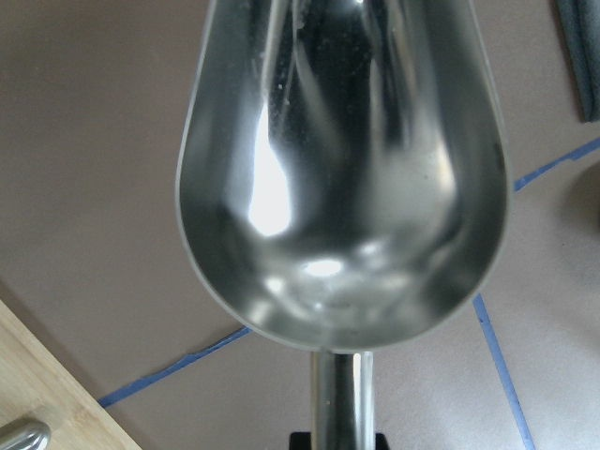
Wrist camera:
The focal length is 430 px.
Question: what depth is the spot at pixel (145, 193) at
(in inches)
Answer: ~12.9 in

Question: what is distance of the spot at pixel (292, 185) to the camera
(in inches)
Answer: ~5.0 in

Question: Say the depth of the spot at pixel (192, 39). (in inches)
Answer: ~12.1 in

Question: Tell me which of the spot at pixel (544, 309) and the spot at pixel (382, 22) sits nearer to the lens.
Answer: The spot at pixel (382, 22)

Question: Which of these two is further from the camera: the spot at pixel (165, 322), the spot at pixel (524, 427)?
Answer: The spot at pixel (524, 427)

Question: If you measured straight from the spot at pixel (544, 309) to the spot at pixel (292, 185) with a ruler, what would you get (inches)?
Answer: ~16.1 in

